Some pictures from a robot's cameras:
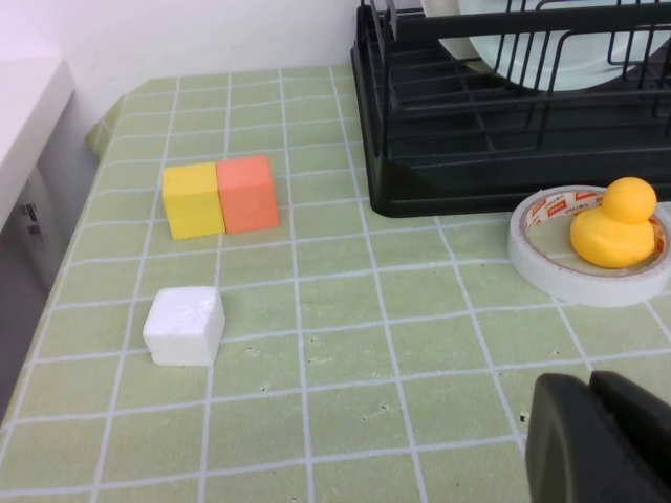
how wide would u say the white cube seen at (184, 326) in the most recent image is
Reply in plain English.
Edge to edge, the white cube seen at (184, 326) in the most recent image spans 1.8 inches.
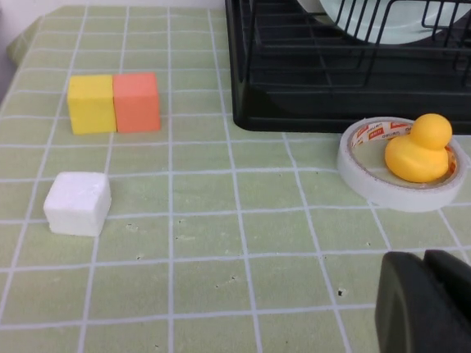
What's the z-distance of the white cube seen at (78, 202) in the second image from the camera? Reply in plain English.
In camera coordinates, the white cube seen at (78, 202) in the second image has a depth of 13.1 inches.
